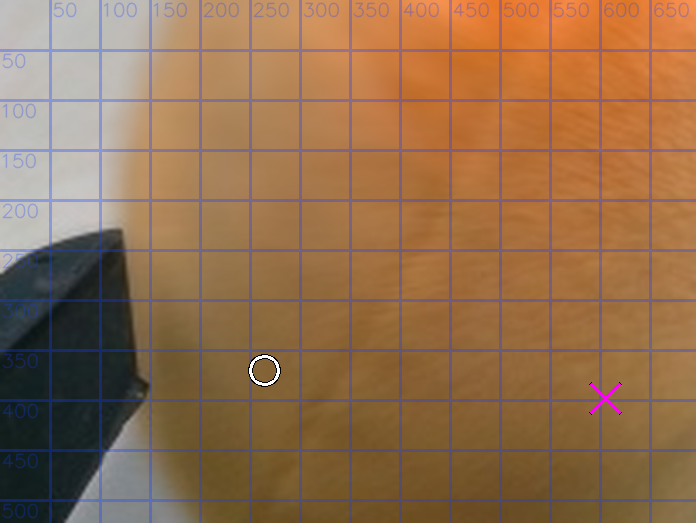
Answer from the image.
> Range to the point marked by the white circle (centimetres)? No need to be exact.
8 cm
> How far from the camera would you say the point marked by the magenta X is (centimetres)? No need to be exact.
8 cm
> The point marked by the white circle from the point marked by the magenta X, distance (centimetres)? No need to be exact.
4 cm
